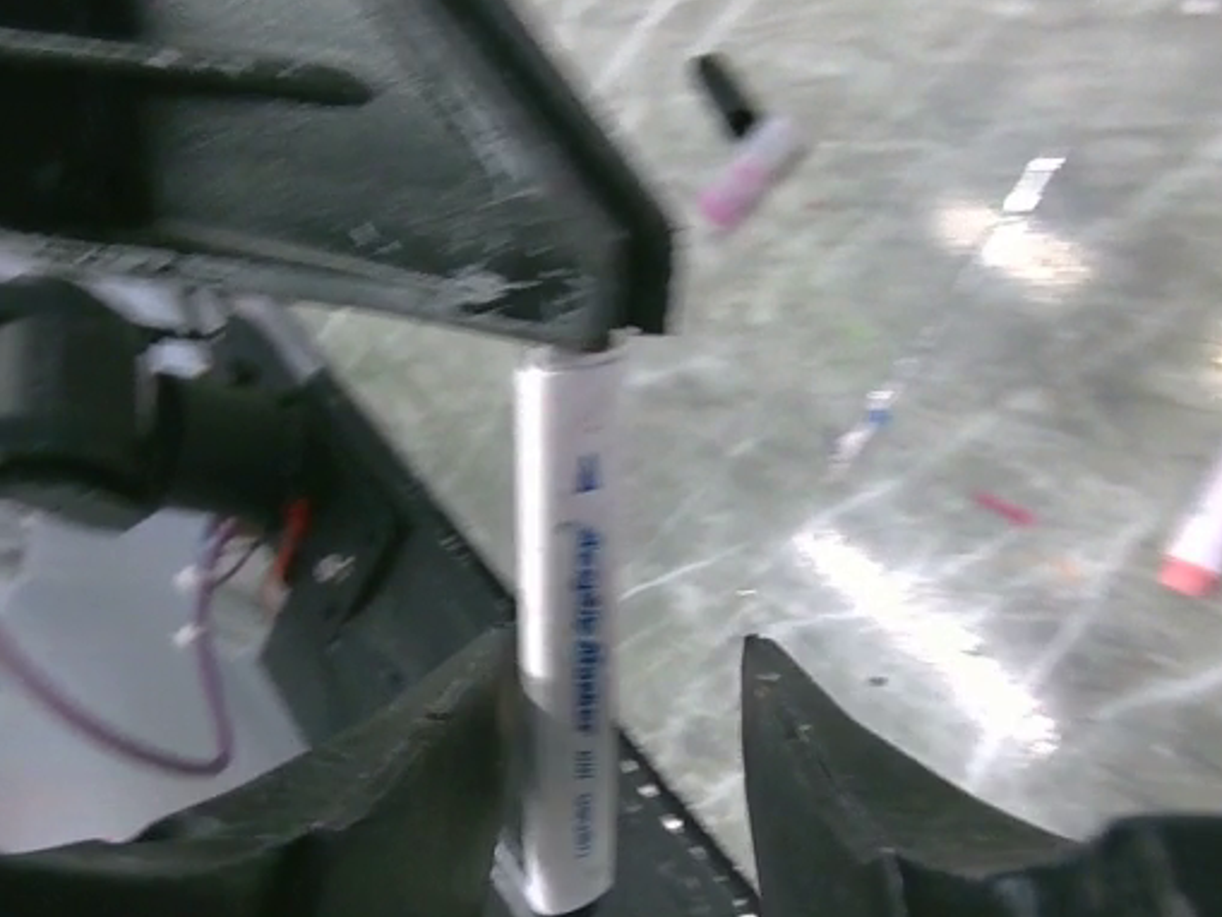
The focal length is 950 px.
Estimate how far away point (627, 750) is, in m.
0.311
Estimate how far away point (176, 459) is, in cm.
38.9
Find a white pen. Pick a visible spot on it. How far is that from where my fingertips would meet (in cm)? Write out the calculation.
Where the fingertips would meet: pixel (623, 660), depth ≈ 14.9 cm
White pen: pixel (567, 392), depth ≈ 10.6 cm
Ahead = object depth - fingertip depth = 10.6 - 14.9 = -4.3 cm
Right of the fingertips ≈ -0.5 cm
Down from the fingertips ≈ -3.5 cm
Distance = √(ahead² + right² + down²) = √((-4.3)² + (-0.5)² + (-3.5)²) = 5.6 cm
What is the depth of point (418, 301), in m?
0.106
